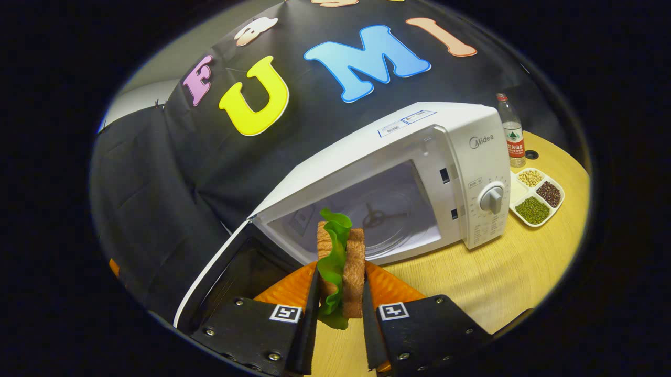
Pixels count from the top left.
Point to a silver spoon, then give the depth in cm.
Not in view.
How far into the scene is the microwave at (420, 157), counting from the camera (cm)?
16.4
